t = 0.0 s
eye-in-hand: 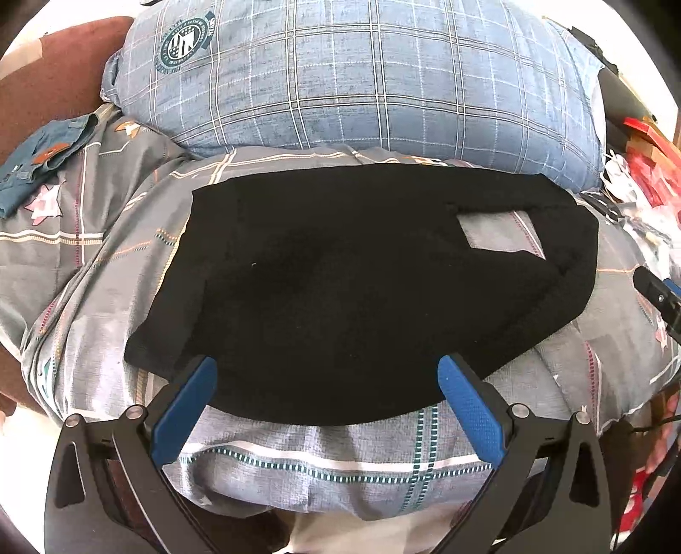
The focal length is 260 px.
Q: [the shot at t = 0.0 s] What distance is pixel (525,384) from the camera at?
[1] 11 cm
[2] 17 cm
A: 2
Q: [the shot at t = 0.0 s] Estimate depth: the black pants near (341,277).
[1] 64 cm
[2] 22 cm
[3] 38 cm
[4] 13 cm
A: 2
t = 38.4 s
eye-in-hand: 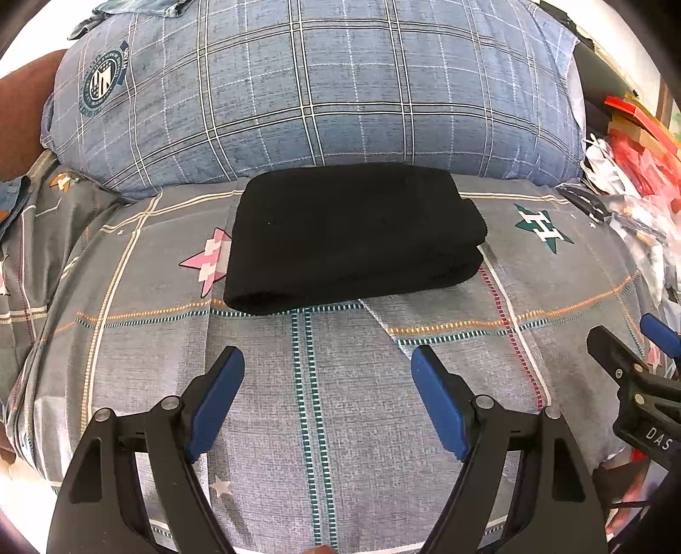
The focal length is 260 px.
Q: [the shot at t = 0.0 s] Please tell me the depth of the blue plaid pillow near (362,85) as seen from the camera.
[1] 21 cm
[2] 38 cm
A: 2
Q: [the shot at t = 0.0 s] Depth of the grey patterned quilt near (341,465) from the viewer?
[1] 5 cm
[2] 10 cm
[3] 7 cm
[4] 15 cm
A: 4
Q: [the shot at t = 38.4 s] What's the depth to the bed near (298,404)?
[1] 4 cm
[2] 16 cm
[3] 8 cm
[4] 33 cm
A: 2
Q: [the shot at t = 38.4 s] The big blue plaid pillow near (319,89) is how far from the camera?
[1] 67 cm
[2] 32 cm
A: 2
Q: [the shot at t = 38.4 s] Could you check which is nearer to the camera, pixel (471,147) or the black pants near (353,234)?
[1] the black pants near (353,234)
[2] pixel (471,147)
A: 1
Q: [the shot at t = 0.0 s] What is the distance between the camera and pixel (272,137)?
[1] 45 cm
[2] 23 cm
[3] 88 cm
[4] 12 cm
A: 1
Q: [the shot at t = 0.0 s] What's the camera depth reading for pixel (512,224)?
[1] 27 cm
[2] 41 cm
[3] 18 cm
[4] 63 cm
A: 1
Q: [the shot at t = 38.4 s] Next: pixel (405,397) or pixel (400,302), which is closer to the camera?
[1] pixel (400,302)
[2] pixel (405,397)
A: 2
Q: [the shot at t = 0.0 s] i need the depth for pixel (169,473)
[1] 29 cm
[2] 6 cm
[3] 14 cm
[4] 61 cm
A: 3
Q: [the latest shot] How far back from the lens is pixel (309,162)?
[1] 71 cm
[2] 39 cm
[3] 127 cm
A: 2
